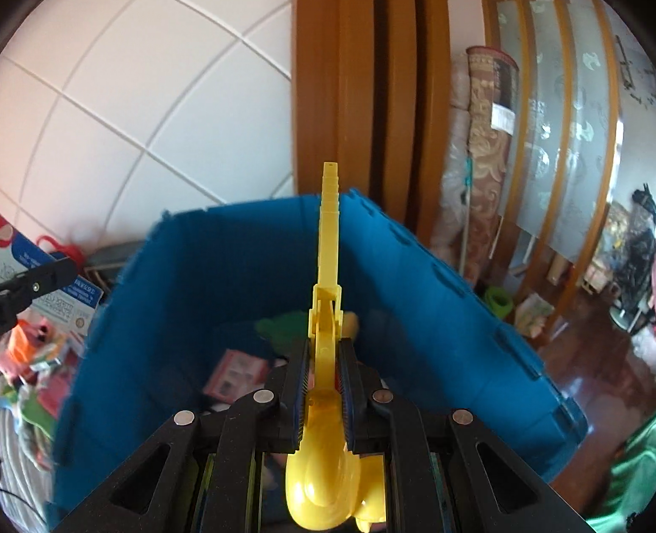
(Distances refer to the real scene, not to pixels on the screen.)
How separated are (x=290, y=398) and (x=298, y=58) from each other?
79.3 cm

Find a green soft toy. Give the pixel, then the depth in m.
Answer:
(282, 327), 0.546 m

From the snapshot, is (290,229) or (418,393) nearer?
(418,393)

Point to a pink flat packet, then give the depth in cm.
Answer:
(237, 376), 47.9 cm

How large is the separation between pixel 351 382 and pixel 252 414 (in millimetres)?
36

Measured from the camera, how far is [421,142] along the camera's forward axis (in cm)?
79.5

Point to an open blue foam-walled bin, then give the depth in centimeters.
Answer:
(252, 284), 62.2 centimeters

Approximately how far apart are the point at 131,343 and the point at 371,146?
761 millimetres

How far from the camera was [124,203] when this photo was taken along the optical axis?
2.215ft

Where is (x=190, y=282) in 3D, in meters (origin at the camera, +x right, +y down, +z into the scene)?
(-0.312, 0.035, 0.537)

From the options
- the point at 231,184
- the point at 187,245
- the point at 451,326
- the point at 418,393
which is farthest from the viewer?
the point at 231,184

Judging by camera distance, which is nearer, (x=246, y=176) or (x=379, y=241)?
(x=379, y=241)

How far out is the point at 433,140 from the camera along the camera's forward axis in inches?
30.65

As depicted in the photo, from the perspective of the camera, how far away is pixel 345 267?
0.614 meters

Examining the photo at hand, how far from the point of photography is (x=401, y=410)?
0.068 meters

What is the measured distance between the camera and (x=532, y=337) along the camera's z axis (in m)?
1.030

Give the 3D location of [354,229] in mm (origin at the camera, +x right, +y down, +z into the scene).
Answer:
(57, -80, 559)

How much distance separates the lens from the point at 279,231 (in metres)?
0.581

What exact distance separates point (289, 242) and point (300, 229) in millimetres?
40

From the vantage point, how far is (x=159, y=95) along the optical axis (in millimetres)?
561

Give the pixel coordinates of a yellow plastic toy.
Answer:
(328,284)
